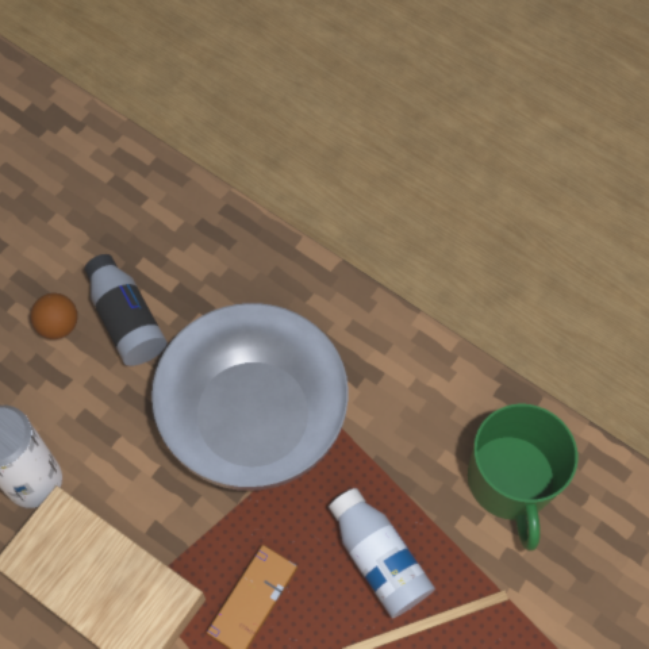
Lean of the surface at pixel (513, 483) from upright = 90 degrees
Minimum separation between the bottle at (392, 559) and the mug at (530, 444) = 8.1cm
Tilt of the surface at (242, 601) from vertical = 90 degrees
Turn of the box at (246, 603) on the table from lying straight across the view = 59 degrees
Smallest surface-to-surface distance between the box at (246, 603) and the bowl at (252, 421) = 4.8cm
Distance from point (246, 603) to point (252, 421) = 17.1cm
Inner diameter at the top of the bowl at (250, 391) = 17.2cm
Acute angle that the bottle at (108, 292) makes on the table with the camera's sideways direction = 61 degrees
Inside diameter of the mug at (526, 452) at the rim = 8.3cm
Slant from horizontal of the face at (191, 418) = 35 degrees
